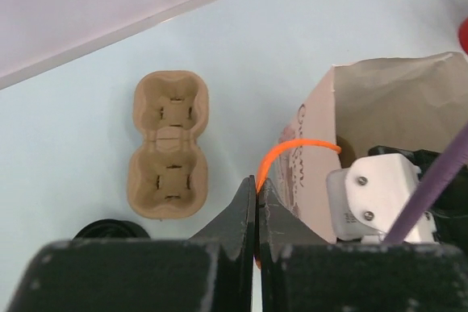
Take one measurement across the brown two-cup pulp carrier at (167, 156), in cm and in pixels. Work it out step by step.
True span ≈ 21.1 cm
Endpoints: (166, 218), (169, 71)
Span in pixels = √((169 - 166)² + (218 - 71)²) = 147 px
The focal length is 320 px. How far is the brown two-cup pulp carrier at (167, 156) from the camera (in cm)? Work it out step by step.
Distance = focal length · true span / span in pixels = 320 · 21.1 / 147 = 45.9 cm
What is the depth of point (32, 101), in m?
0.52
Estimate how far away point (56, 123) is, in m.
0.51
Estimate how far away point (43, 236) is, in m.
0.46
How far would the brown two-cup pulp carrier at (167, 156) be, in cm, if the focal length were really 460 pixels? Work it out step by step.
Distance = focal length · true span / span in pixels = 460 · 21.1 / 147 = 66.0 cm
